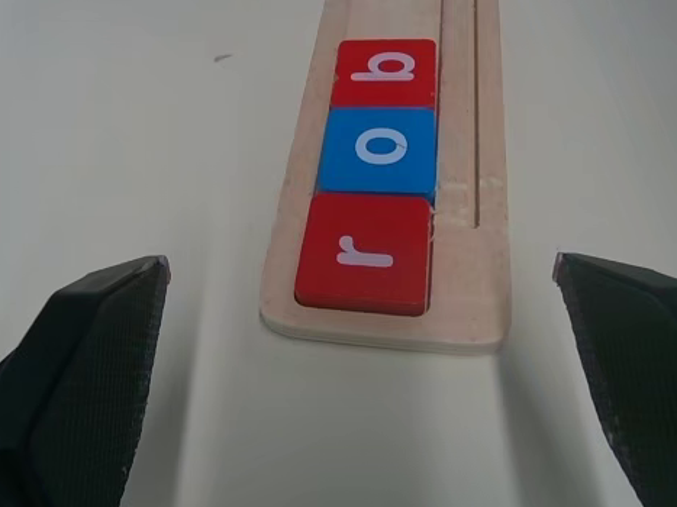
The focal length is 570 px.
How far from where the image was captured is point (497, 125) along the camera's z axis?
160 millimetres

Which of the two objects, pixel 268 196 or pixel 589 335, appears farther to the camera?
pixel 268 196

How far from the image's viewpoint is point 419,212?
0.14 metres

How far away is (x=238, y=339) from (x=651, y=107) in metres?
0.13

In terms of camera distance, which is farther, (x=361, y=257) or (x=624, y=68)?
(x=624, y=68)

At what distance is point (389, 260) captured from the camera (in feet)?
0.44

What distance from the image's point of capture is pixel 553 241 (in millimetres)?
145

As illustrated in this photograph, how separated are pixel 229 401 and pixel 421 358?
0.145 feet

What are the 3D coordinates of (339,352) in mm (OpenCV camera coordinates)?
(0, 23, 134)

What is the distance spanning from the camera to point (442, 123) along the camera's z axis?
0.16 metres

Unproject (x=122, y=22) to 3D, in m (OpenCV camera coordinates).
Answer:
(-0.083, -0.089, 0.212)

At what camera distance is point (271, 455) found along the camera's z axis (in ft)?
0.40

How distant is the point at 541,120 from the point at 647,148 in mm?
29

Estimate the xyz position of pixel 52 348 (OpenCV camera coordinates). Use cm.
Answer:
(-3.5, 1.2, 6.8)

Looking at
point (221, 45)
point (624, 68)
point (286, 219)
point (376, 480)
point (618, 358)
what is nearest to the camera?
point (618, 358)

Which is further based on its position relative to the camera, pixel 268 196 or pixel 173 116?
pixel 173 116

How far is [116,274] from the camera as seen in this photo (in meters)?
0.09

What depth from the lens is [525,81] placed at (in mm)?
176

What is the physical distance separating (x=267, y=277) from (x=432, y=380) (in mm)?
46

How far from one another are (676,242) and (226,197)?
11.7cm

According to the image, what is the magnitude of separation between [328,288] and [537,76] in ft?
0.33

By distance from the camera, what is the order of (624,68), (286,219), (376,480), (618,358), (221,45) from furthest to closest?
(221,45), (624,68), (286,219), (376,480), (618,358)

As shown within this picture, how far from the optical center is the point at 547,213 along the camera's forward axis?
150mm
